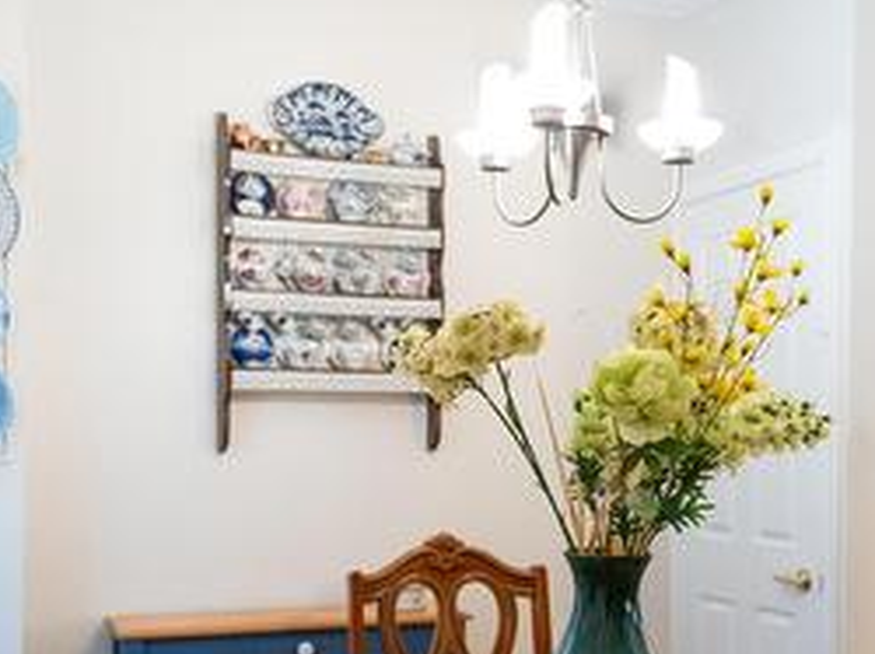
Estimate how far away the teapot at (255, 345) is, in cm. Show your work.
Opposite edges: (252, 314), (252, 369)
True size ≈ 15.5 cm
Size in the image = 369 - 314 = 55 px
Focal length ≈ 1250 px
Depth = focal length · true size / size in the image = 1250 · 15.5 / 55 = 352.3 cm
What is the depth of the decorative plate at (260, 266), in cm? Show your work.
Opposite edges: (228, 266), (280, 266)
True size ≈ 14.6 cm
Size in the image = 280 - 228 = 52 px
Depth = focal length · true size / size in the image = 1250 · 14.6 / 52 = 351.0 cm
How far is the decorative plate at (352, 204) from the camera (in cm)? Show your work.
Opposite edges: (327, 201), (378, 201)
True size ≈ 14.8 cm
Size in the image = 378 - 327 = 51 px
Depth = focal length · true size / size in the image = 1250 · 14.8 / 51 = 362.7 cm
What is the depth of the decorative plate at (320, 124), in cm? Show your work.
Opposite edges: (269, 114), (384, 129)
True size ≈ 33.5 cm
Size in the image = √((384 - 269)² + (129 - 114)²) = 116 px
Depth = focal length · true size / size in the image = 1250 · 33.5 / 116 = 361.0 cm
